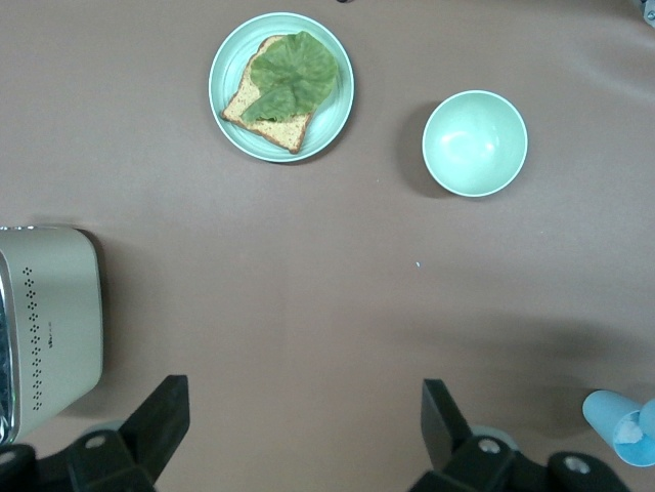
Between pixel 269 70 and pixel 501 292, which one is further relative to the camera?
pixel 501 292

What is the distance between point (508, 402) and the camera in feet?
1.96

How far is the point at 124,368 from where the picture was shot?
60.9 cm

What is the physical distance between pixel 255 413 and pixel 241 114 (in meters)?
0.44

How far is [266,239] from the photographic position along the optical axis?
0.58m

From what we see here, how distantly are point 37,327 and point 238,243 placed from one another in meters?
0.26

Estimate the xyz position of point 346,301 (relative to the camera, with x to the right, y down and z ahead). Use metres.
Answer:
(0.023, 0.076, 0.591)

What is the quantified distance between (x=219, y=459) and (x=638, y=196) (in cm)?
74.1

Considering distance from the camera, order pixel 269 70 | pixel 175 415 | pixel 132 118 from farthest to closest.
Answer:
pixel 132 118 → pixel 269 70 → pixel 175 415

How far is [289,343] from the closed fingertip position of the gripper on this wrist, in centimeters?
44.5

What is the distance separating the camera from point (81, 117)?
0.57 m

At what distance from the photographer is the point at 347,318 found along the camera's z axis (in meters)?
0.59

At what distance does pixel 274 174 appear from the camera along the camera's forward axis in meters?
0.58

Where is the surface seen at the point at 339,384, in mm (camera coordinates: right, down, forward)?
(13, 204, 603)

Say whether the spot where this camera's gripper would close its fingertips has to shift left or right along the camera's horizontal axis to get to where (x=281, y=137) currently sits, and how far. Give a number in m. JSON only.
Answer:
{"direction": "left", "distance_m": 0.057}

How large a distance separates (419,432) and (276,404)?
223mm

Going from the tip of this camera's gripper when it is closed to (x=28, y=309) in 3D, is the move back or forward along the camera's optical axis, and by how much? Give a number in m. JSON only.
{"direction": "forward", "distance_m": 0.284}

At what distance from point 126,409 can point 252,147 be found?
0.45m

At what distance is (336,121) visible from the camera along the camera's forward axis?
554 mm

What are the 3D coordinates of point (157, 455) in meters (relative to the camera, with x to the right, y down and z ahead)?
(-0.055, 0.065, 0.125)

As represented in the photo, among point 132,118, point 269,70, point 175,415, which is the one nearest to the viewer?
point 175,415

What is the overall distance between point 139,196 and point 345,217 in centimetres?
30.6

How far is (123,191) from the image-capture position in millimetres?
584

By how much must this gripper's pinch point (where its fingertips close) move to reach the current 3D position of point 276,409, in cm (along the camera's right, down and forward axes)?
(-7.3, 18.2, 44.5)

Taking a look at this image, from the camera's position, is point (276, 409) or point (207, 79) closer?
point (207, 79)

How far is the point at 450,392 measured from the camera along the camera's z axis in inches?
23.60
